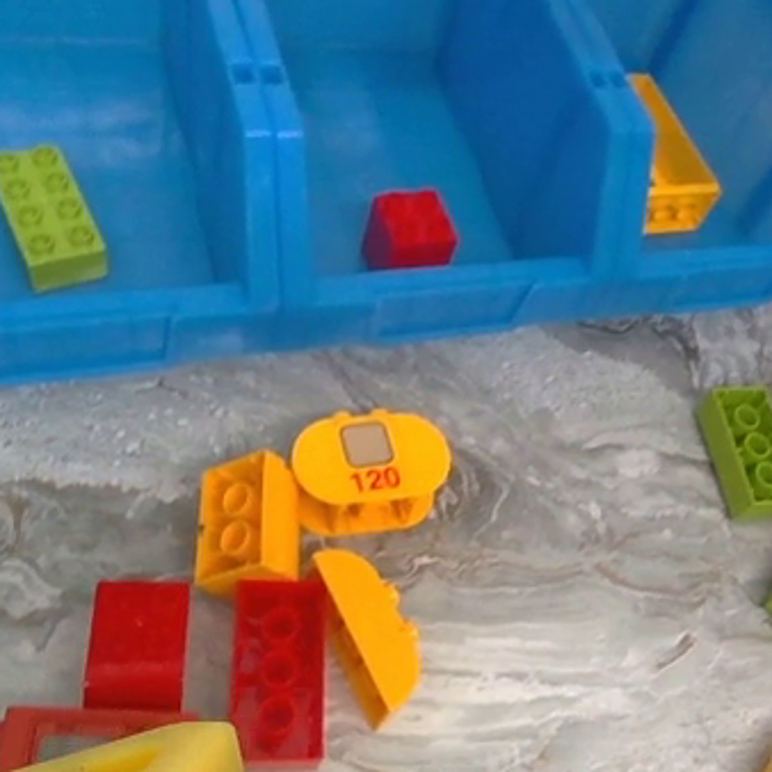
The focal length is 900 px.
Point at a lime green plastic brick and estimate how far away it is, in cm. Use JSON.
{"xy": [759, 473], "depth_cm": 42.8}
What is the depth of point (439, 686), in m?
0.349
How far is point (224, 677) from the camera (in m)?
0.327
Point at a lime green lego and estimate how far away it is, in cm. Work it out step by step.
Pixel: (62, 250)
Endpoints: (12, 229), (82, 201)
Size in the image = √((82 - 12)² + (229 - 201)²) = 75 px
Real size ≈ 3.1 cm
Distance = focal length × real size / size in the image = 900 × 3.1 / 75 = 37.2 cm
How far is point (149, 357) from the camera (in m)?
0.352
